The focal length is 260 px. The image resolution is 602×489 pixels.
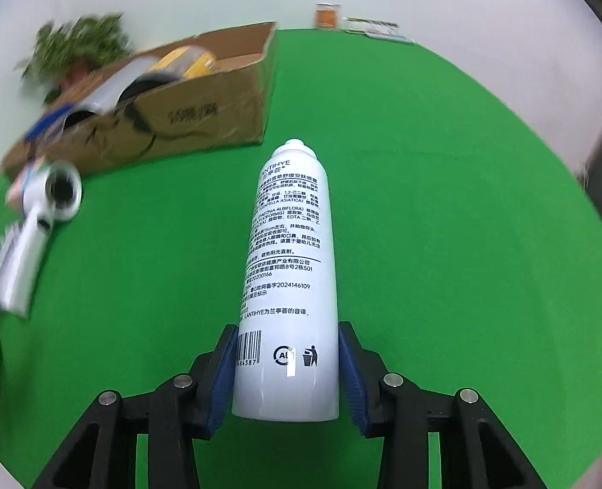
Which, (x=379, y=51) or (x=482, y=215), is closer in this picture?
(x=482, y=215)

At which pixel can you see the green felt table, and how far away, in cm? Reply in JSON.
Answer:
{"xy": [437, 221], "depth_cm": 15.9}

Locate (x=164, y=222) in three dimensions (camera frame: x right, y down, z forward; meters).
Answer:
(-0.093, -0.016, 0.164)

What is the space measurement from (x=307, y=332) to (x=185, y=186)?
154 millimetres

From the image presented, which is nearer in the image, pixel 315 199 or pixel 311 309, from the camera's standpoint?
pixel 311 309

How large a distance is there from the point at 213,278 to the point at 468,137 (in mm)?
282

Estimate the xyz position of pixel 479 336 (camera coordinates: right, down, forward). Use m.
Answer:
(0.097, 0.048, 0.113)

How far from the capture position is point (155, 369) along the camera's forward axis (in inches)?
4.25

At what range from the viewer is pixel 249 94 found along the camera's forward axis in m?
0.18

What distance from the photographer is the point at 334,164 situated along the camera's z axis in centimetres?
19.2

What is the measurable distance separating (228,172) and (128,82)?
0.615 ft

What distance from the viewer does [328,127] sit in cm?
22.7

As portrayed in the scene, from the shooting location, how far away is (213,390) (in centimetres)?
6.7

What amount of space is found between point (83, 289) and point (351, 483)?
0.20m

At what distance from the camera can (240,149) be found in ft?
0.69

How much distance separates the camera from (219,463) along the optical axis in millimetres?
86

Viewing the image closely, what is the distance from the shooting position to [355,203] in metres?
0.17

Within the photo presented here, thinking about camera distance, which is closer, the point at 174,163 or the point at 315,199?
the point at 315,199
